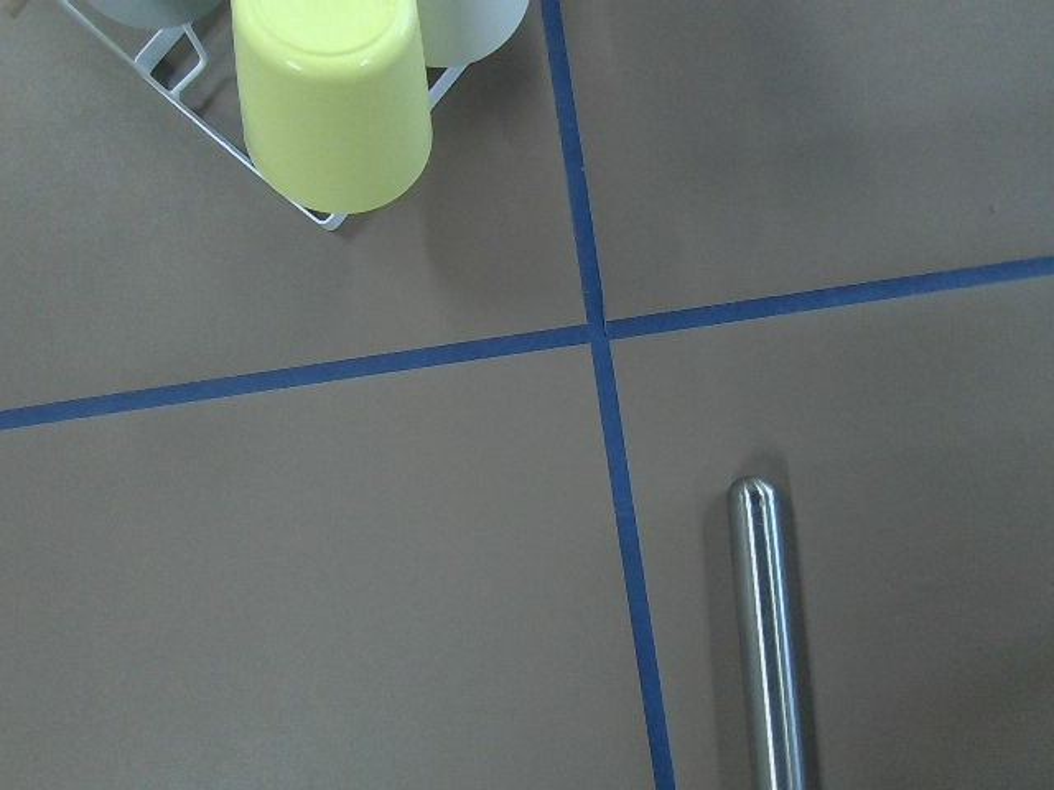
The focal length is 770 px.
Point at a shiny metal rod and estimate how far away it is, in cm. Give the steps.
Pixel: (760, 555)
Edge pixels: (742, 636), (791, 632)
Apparent span = √((791 − 742)² + (636 − 632)²) = 49 px
True span ≈ 2.3 cm
Distance from the camera = focal length × true span / apparent span = 770 × 2.3 / 49 = 36.1 cm
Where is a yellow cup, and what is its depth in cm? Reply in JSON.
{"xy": [331, 69], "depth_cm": 23.7}
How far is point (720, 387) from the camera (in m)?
0.385
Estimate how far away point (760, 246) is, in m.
0.386
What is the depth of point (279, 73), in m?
0.239
